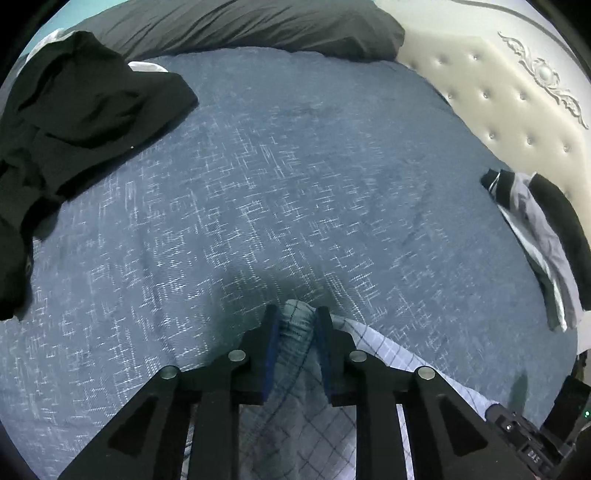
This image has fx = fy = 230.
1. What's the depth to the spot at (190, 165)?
0.184 meters.
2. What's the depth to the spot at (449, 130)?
0.422 meters.
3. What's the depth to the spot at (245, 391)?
0.063 meters.
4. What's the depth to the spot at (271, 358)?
0.084 meters.
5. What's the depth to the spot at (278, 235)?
0.175 meters.
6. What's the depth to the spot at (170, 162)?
0.180 meters.
